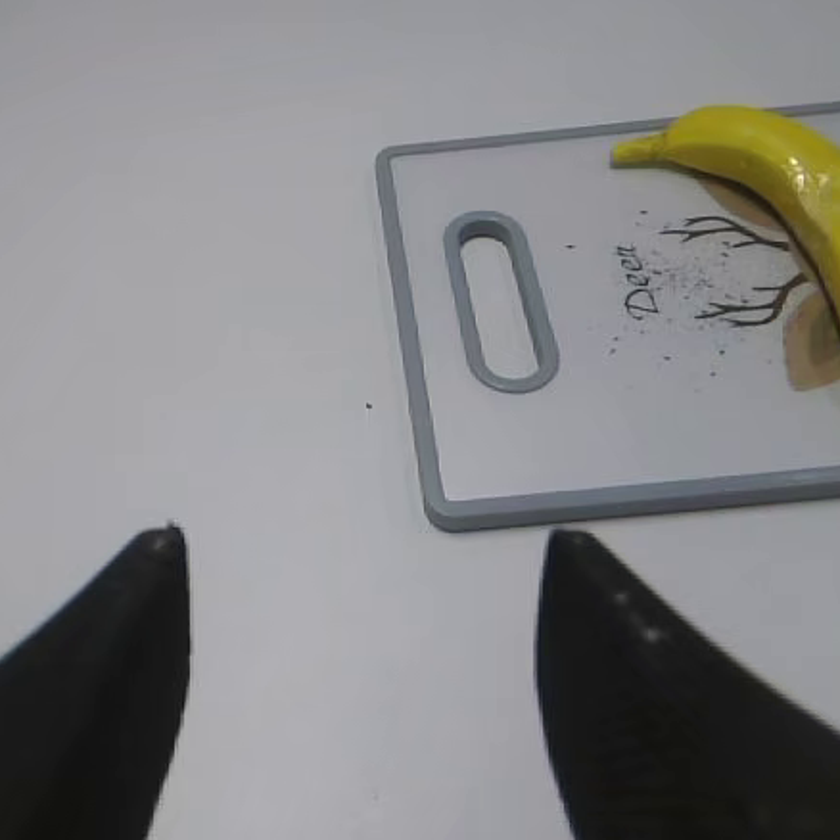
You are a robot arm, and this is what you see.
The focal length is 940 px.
L/R offset to the cutting board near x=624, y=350 from the tips, in centimeters? A rough figure will do.
Right 12 centimeters.

What's the camera depth reading for the cutting board, in centimeters? A rough figure will do.
41 centimeters.

